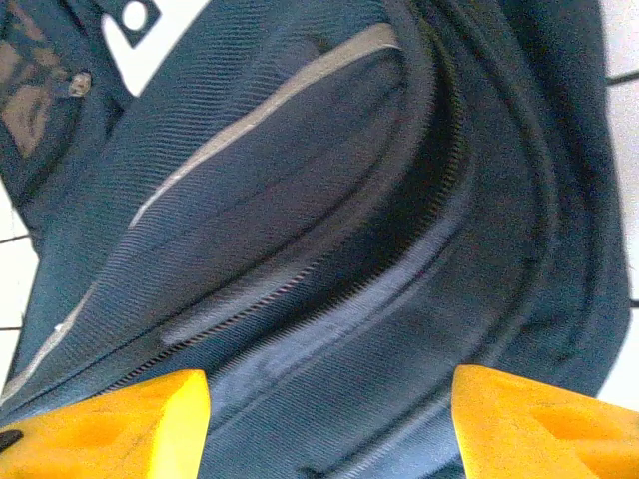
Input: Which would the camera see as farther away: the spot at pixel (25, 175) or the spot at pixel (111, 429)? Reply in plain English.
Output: In this photo, of the spot at pixel (25, 175) and the spot at pixel (111, 429), the more distant one is the spot at pixel (25, 175).
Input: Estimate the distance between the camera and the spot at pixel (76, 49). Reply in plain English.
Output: The camera is separated from the spot at pixel (76, 49) by 245 millimeters.
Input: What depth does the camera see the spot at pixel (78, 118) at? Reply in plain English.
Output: In this image, the depth of the spot at pixel (78, 118) is roughly 250 millimeters.
